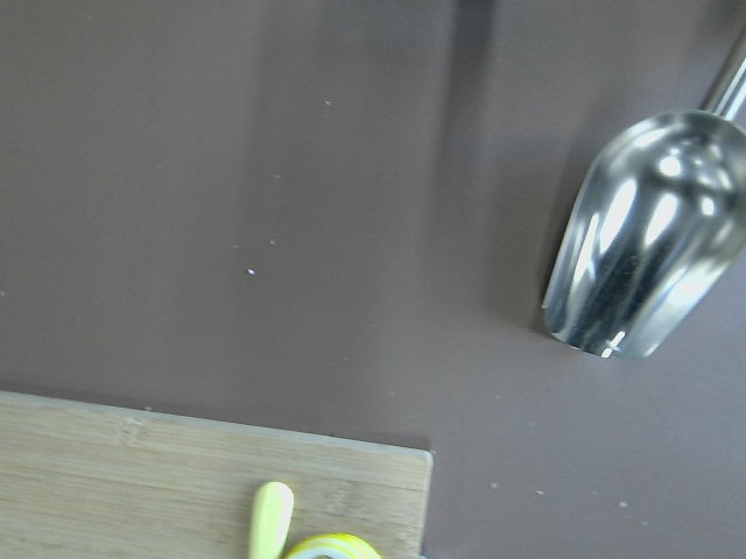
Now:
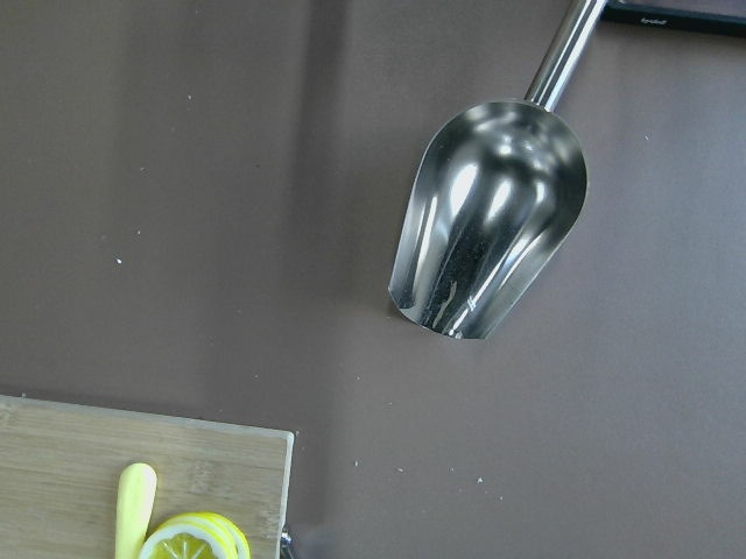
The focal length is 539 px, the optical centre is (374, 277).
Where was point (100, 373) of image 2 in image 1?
[228, 386]
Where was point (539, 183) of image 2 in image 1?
[706, 199]
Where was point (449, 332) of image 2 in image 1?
[599, 352]
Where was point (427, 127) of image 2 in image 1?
[576, 137]
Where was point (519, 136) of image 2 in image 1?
[688, 150]
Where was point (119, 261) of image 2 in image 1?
[251, 272]
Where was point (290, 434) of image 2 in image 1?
[429, 454]
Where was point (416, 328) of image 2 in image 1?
[562, 346]
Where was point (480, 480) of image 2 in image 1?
[624, 504]
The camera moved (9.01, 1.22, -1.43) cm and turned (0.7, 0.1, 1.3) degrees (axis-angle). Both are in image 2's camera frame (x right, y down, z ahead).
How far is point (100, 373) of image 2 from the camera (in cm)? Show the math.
Match in image 1: (228, 386)
Lens distortion: small
Corrected for the turn = (228, 386) rotated by (-0.7, -0.1, -1.3) degrees = (229, 396)
Shift in x = 229 - 100 = 129 px
Pixels from centre = 229 - 374 = -145 px
Depth = (focal length * move right - pixels from centre * move ahead) / shift = (539 * 9.01 - (-145) * (-1.43)) / 129 = (4856.39 - 207.35) / 129 = 4649.04 / 129 = 36.0 cm
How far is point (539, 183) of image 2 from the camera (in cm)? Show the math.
Match in image 1: (706, 199)
Lens distortion: small
Corrected for the turn = (706, 199) rotated by (-0.7, -0.1, -1.3) degrees = (702, 198)
Shift in x = 702 - 539 = 163 px
Pixels from centre = 702 - 374 = 328 px
Depth = (focal length * move right - pixels from centre * move ahead) / shift = (539 * 9.01 - 328 * (-1.43)) / 163 = (4856.39 - (-469.04)) / 163 = 5325.43 / 163 = 32.7 cm
